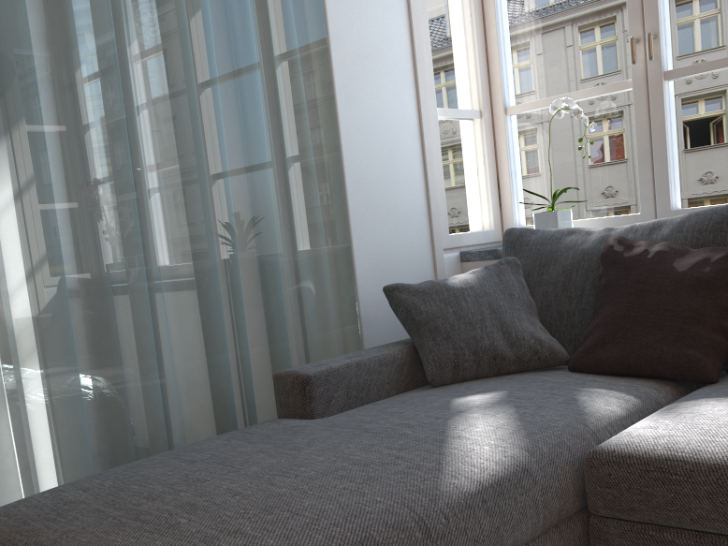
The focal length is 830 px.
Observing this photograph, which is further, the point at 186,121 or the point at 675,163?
the point at 675,163

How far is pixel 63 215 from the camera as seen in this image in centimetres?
218

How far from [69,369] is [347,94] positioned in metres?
1.40

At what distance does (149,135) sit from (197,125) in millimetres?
176

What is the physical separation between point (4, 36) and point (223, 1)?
0.72m

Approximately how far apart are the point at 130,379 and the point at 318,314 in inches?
29.4

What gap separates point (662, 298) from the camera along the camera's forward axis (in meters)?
2.32

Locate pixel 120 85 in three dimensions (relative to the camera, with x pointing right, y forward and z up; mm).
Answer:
(-669, 2327, 511)

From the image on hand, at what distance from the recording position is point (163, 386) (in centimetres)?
236

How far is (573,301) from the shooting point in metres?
2.62

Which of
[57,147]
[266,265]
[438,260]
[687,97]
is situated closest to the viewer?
[57,147]

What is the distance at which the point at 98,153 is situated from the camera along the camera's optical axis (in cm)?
226

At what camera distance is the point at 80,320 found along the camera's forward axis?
86.3 inches

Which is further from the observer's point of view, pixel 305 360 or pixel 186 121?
pixel 305 360

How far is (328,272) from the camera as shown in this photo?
9.41 ft

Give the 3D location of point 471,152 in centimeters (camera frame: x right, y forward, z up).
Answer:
(499, 3923, 558)

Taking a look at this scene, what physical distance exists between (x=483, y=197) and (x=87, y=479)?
2062 centimetres

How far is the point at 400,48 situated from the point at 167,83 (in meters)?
1.09

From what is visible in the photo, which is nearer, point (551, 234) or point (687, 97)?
point (551, 234)

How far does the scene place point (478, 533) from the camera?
1503 mm

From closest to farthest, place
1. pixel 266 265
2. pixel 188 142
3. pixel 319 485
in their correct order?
pixel 319 485 < pixel 188 142 < pixel 266 265

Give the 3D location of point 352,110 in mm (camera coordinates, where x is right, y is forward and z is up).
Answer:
(-42, 2997, 570)

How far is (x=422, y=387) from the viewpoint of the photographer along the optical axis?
2.57 meters
